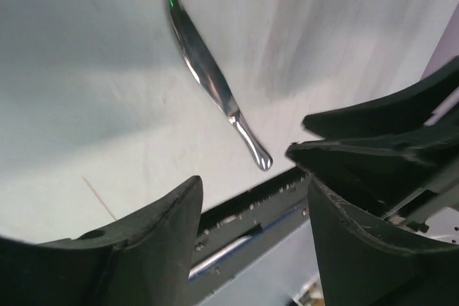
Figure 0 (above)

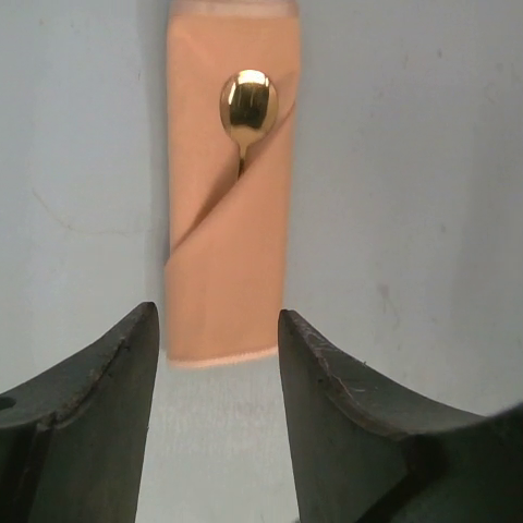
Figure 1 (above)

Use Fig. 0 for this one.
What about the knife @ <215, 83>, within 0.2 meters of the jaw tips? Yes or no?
yes

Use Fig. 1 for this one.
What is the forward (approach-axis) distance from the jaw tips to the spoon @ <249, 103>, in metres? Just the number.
0.206

